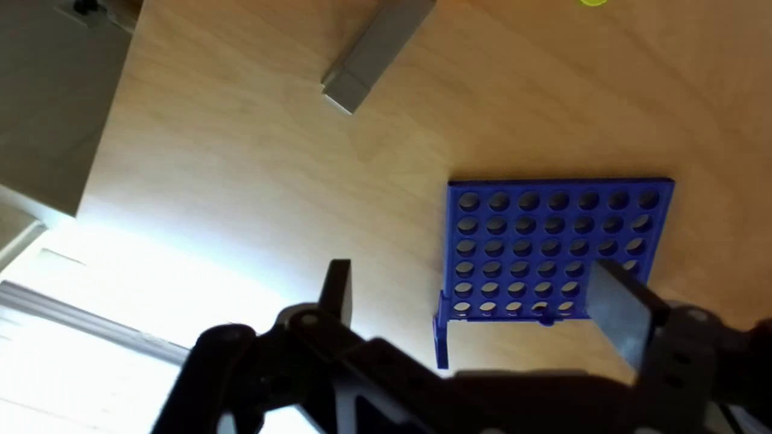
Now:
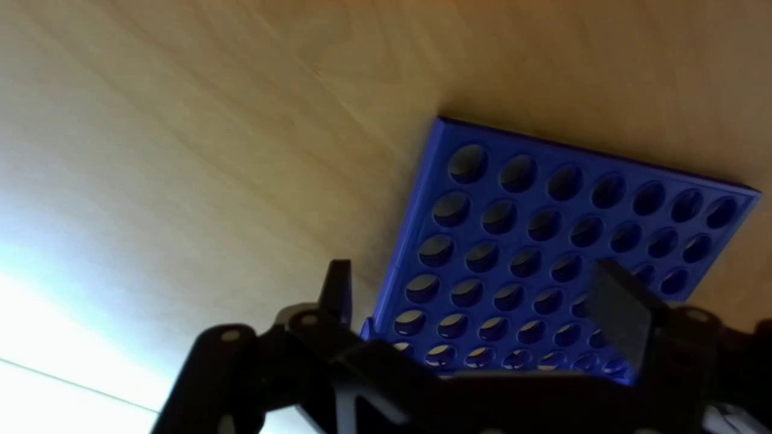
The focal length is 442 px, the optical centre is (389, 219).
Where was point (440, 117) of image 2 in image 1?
[449, 182]
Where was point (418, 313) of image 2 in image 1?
[467, 285]
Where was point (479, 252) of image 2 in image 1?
[494, 246]
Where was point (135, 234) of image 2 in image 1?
[322, 260]
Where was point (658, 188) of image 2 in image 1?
[594, 193]
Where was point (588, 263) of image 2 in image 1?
[565, 244]
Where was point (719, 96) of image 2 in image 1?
[611, 137]
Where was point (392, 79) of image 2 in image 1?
[422, 170]
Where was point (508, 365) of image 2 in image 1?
[535, 313]
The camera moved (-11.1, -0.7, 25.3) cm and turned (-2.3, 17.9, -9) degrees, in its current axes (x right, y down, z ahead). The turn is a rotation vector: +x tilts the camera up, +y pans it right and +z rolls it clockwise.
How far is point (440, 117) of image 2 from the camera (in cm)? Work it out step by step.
Match in image 1: (449, 182)
Lens distortion: small
Corrected for the turn = (449, 182) rotated by (2.3, -17.9, 9) degrees = (317, 163)
Disparity in x = 317 - 440 = -123 px
Pixels from centre = 317 - 389 = -72 px
Depth = (focal length * move right - pixels from centre * move ahead) / disparity = (442 * (-11.1) - (-72) * 25.3) / (-123) = (-4906.2 - (-1821.6)) / (-123) = -3084.6 / (-123) = 25.1 cm
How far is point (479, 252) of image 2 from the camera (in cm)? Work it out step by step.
Match in image 1: (494, 246)
Lens distortion: small
Corrected for the turn = (494, 246) rotated by (2.3, -17.9, 9) degrees = (350, 233)
Disparity in x = 350 - 479 = -129 px
Pixels from centre = 350 - 389 = -39 px
Depth = (focal length * move right - pixels from centre * move ahead) / disparity = (442 * (-11.1) - (-39) * 25.3) / (-129) = (-4906.2 - (-986.7)) / (-129) = -3919.5 / (-129) = 30.4 cm
